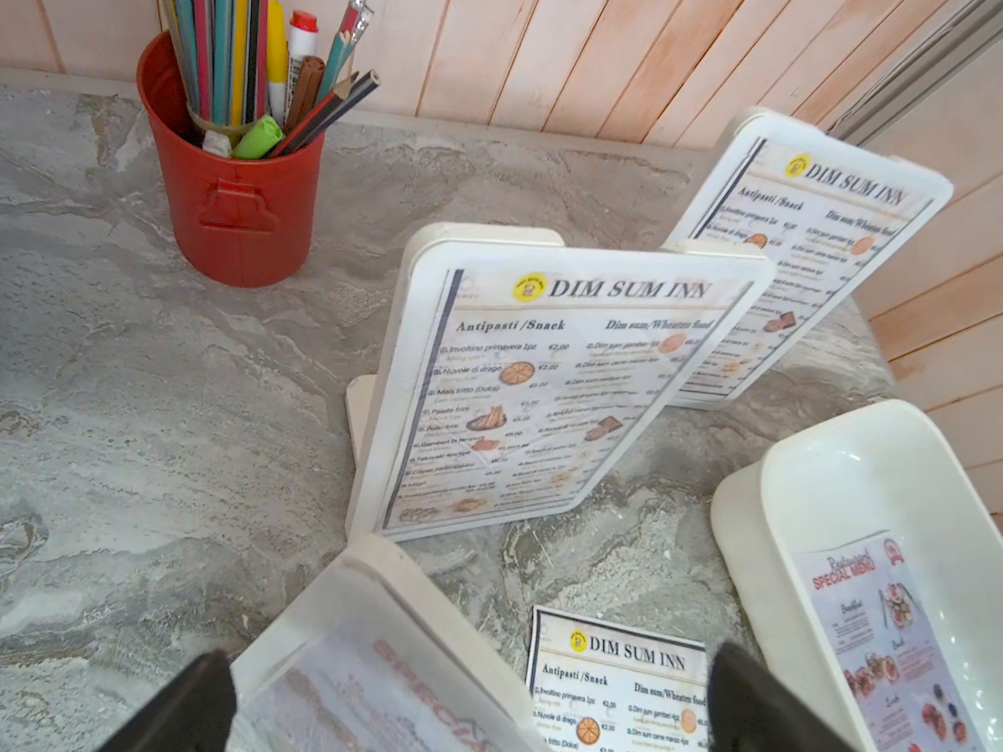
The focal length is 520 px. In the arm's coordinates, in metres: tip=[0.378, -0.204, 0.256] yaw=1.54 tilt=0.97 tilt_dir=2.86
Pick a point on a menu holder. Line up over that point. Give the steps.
Menu holder: at (422, 594)
Going straight down, the gripper lands at: (421, 664)
Gap right in the picture ≈ -0.001 m
Gap up in the picture ≈ 0.014 m
Picture right, in the arm's axes = (cos(yaw), sin(yaw)) = (cos(1.54), sin(1.54)) = (0.031, 1.000)
Picture up, in the arm's axes = (-sin(yaw), cos(yaw)) = (-1.000, 0.031)
Move = gap right * picture right + gap up * picture up = -0.001 * (0.031, 1.000) + 0.014 * (-1.000, 0.031) = (-0.014, -0.001) m
Target = tip + move = (0.378, -0.204) + (-0.014, -0.001) = (0.364, -0.205) m
Length of the move = sqrt((-0.014)^2 + (-0.001)^2) = 0.014 m
Already lined up (within 0.02 m)? 0.014 < 0.02, so yes
